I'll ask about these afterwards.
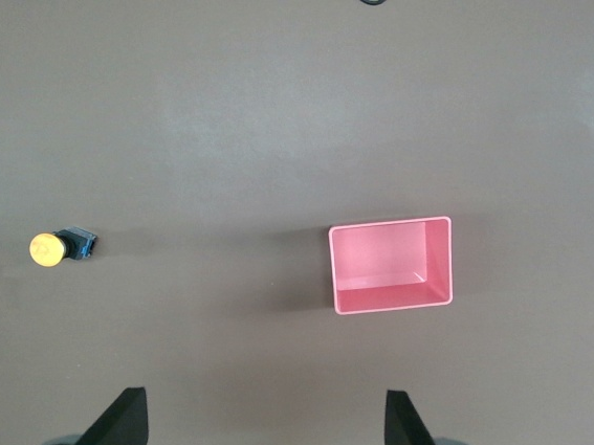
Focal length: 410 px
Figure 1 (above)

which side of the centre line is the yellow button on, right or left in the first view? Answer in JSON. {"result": "left"}
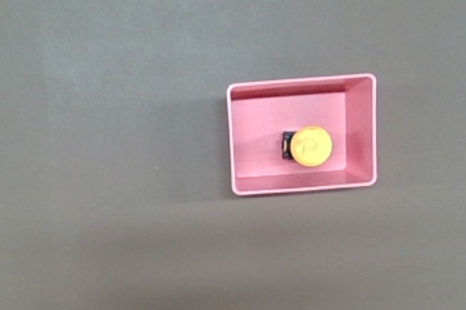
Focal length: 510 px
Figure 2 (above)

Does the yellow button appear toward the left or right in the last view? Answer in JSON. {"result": "right"}
